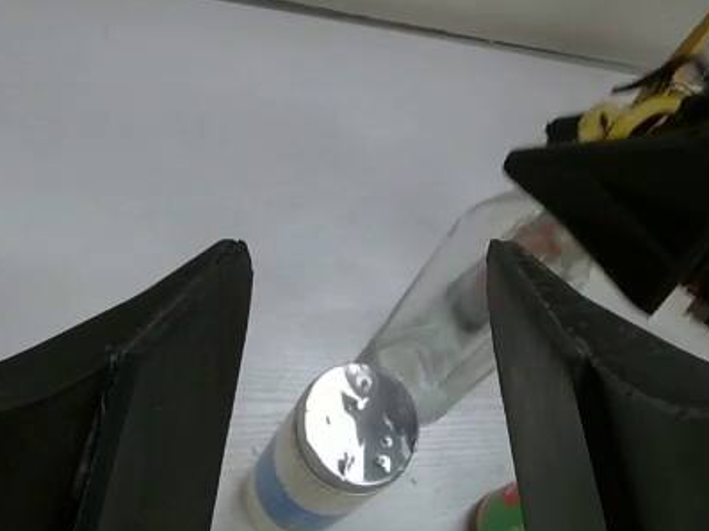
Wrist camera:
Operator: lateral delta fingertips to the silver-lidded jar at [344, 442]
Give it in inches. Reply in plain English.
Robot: The off-center distance of the silver-lidded jar at [344, 442] from the gripper centerline is 0.6 inches to the left.
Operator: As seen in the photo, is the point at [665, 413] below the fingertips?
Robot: Yes.
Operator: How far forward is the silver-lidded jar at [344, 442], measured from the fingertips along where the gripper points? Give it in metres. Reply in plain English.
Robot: The along-axis distance from the fingertips to the silver-lidded jar at [344, 442] works out to 0.021 metres.
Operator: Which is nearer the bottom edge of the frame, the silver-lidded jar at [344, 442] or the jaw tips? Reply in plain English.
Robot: The silver-lidded jar at [344, 442] is closer to the bottom edge than the jaw tips.
